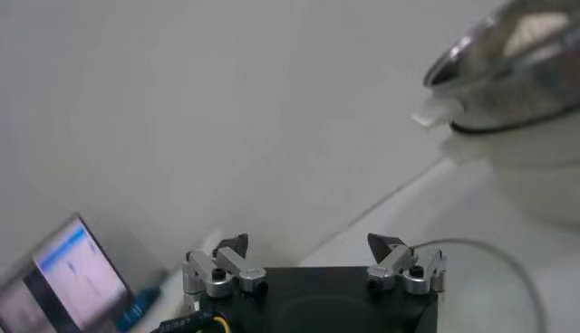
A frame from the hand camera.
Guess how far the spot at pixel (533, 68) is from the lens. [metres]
It's roughly 0.251 metres from the lens.
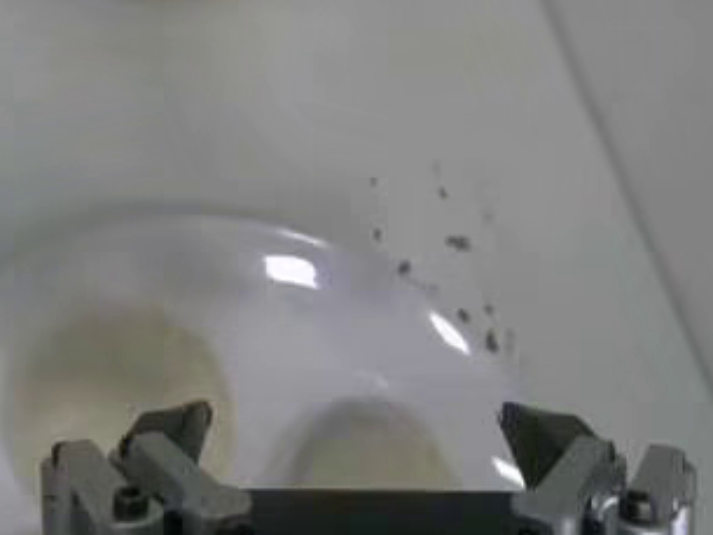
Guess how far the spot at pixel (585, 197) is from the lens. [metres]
It's roughly 0.457 metres from the lens.
